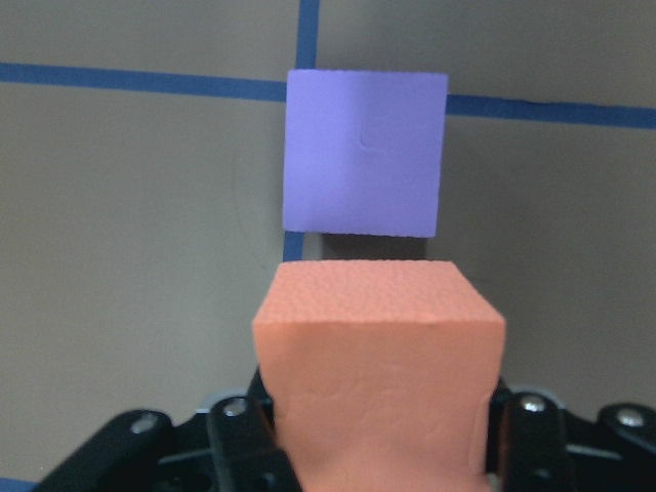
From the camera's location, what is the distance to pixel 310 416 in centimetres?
11.7

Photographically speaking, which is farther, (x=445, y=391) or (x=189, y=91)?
(x=189, y=91)

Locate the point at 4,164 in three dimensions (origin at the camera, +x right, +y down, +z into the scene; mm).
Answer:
(-175, -42, 252)

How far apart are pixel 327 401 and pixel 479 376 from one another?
36 mm

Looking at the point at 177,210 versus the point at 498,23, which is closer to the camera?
the point at 498,23

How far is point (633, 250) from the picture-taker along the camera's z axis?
9.39 inches

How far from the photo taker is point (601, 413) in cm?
10.3

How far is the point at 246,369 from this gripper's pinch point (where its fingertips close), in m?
0.122

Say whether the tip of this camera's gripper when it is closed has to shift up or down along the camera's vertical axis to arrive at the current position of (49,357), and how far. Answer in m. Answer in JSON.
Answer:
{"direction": "down", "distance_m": 0.024}

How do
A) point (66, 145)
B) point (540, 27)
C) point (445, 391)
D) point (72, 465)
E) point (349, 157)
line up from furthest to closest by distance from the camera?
point (66, 145)
point (540, 27)
point (349, 157)
point (445, 391)
point (72, 465)

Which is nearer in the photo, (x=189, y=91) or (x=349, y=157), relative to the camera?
(x=349, y=157)

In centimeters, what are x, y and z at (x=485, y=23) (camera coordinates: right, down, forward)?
(7.1, -10.5, 22.7)

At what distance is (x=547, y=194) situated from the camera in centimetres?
23.7

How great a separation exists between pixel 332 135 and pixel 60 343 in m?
0.199

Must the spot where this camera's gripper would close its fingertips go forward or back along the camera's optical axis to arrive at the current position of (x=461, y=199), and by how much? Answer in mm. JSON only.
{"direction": "forward", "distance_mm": 81}

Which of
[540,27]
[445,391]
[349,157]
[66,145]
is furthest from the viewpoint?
[66,145]

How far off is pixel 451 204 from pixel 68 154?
19.9 centimetres

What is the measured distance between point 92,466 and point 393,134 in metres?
0.137

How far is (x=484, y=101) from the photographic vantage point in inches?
9.15

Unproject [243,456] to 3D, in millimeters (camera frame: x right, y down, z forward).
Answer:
(-17, 38, 86)

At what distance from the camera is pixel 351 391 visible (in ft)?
0.366

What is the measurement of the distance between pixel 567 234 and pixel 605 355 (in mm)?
67

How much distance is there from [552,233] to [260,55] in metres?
0.170

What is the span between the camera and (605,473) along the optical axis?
93 mm

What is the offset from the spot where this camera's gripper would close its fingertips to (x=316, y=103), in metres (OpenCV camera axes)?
(-0.019, -0.091, 0.017)

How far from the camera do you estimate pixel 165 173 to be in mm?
247

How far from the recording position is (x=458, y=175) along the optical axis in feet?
0.782
